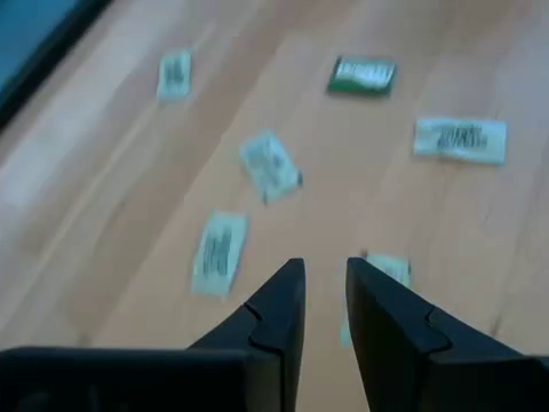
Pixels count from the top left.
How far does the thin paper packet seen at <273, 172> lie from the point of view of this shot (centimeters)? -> 29.8 centimeters
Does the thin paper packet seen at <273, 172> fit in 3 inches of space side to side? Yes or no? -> Yes
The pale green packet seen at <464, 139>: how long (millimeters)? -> 64 millimeters
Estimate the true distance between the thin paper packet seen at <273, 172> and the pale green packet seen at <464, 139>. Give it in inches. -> 5.8 inches
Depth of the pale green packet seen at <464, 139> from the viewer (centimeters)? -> 27.6 centimeters
